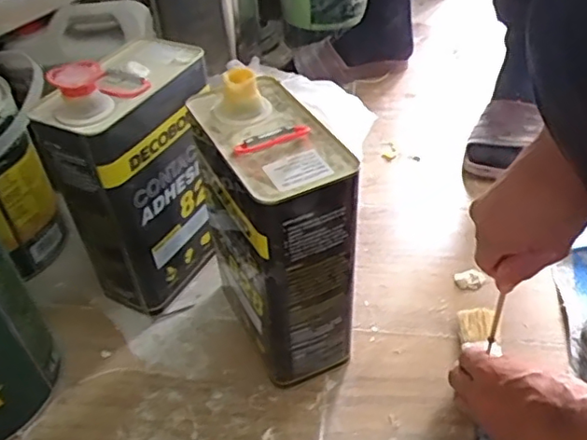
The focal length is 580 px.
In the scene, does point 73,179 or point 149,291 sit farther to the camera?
point 149,291

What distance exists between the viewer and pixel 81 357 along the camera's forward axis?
605mm

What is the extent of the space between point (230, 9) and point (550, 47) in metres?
0.75

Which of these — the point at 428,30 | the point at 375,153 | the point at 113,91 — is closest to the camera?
the point at 113,91

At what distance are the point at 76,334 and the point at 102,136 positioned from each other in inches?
10.07

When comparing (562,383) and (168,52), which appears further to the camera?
(168,52)

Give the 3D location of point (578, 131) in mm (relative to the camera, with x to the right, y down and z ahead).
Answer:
(132, -41, 269)

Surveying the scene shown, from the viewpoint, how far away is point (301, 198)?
0.41m

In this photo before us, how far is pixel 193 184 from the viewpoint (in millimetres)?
615

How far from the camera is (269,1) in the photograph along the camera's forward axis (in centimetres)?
115.2

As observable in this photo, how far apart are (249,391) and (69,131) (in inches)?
11.53

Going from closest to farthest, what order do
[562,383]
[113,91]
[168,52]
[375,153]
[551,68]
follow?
[551,68]
[562,383]
[113,91]
[168,52]
[375,153]

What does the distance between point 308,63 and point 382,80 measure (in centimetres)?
13.5

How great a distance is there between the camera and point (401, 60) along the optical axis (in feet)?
3.32

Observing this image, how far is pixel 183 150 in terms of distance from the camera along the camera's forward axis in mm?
581

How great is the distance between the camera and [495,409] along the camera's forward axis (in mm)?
460

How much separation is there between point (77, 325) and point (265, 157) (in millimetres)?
336

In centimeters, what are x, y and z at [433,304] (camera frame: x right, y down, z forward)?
(15.3, 9.2, 63.6)

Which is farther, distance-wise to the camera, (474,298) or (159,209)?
(474,298)

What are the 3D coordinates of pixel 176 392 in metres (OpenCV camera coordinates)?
(-0.114, 0.170, 0.570)

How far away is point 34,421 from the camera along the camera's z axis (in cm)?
55.2

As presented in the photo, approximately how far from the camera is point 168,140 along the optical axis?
0.56 m

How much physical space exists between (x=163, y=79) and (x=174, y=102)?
0.88 inches
